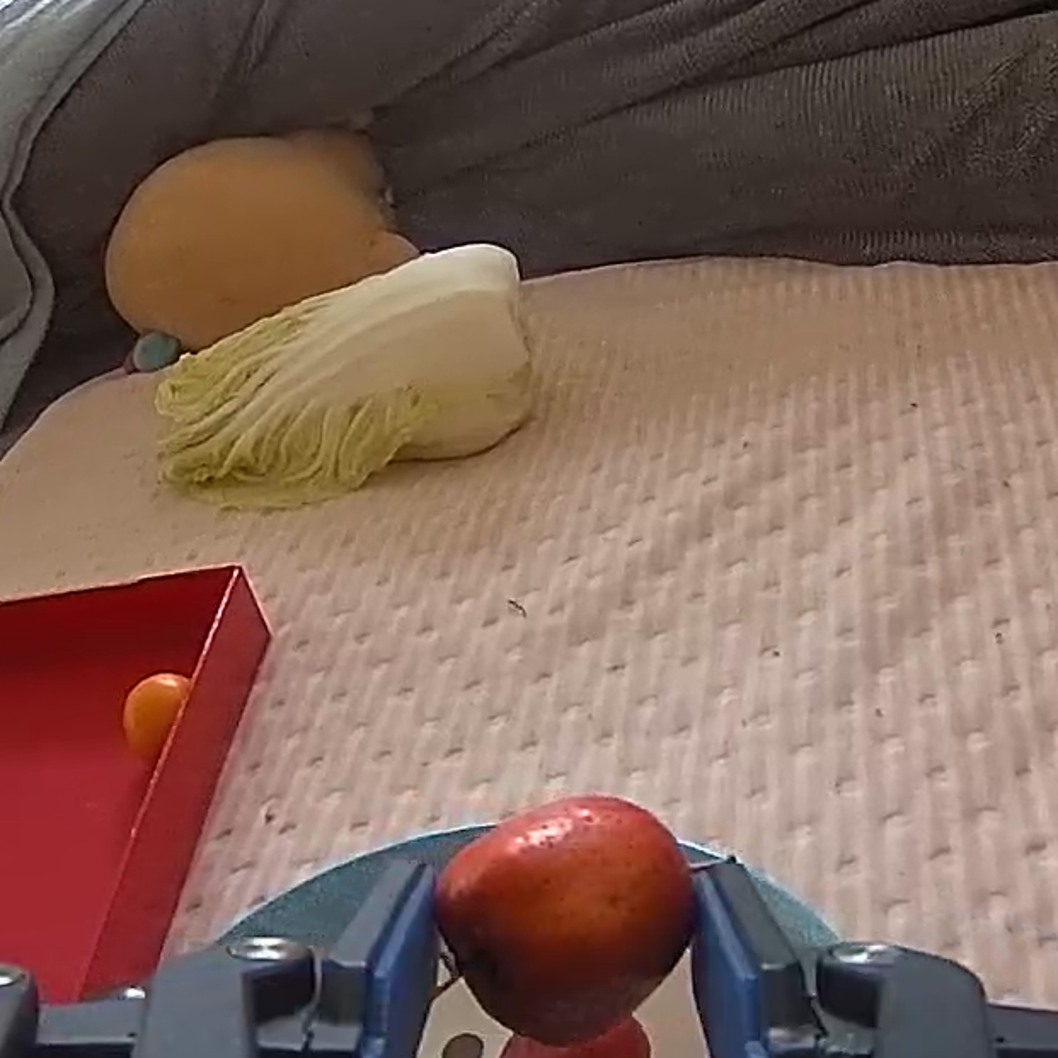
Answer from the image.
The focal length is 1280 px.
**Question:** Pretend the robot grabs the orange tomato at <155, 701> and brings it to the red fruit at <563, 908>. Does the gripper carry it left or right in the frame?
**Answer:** Right

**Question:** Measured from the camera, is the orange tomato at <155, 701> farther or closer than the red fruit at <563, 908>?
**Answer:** Farther

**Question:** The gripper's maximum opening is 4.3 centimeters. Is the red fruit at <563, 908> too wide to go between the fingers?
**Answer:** No

